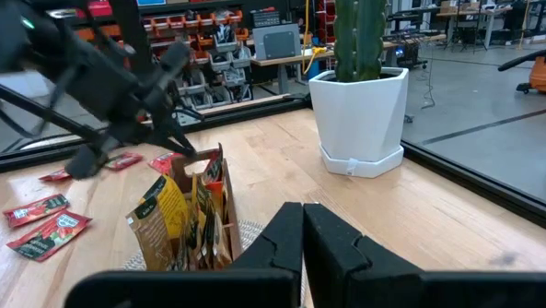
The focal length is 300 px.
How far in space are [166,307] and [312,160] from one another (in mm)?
485

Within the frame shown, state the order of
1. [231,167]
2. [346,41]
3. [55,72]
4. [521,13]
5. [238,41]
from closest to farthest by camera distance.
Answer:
[55,72] → [346,41] → [231,167] → [238,41] → [521,13]

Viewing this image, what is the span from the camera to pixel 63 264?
336 mm

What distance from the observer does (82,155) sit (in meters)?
0.300

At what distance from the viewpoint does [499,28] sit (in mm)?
4500

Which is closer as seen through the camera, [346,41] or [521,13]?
[346,41]

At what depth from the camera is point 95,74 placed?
28.0cm

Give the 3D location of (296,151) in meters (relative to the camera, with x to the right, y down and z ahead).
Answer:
(0.044, -0.004, 0.556)

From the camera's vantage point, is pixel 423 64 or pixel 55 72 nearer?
pixel 55 72

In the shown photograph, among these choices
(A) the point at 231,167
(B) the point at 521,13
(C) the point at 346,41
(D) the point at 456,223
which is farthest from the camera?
(B) the point at 521,13

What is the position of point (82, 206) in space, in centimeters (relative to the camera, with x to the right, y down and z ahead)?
(-29.2, 8.0, 45.1)

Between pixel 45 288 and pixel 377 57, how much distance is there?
480 millimetres

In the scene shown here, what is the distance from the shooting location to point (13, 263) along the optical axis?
0.345 m

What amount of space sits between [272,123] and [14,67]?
52.9 cm

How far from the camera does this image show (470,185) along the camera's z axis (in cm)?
39.1

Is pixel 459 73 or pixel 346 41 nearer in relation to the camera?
pixel 346 41

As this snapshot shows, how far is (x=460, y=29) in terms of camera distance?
179.39 inches

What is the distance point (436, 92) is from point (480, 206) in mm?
4036

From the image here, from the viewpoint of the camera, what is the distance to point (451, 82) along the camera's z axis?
165.16 inches

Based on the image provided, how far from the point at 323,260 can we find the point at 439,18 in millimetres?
5534

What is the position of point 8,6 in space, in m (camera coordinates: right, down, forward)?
(-0.201, -0.112, 0.227)

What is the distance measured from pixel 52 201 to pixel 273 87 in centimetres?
310.0

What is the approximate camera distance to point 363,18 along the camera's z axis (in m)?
0.386
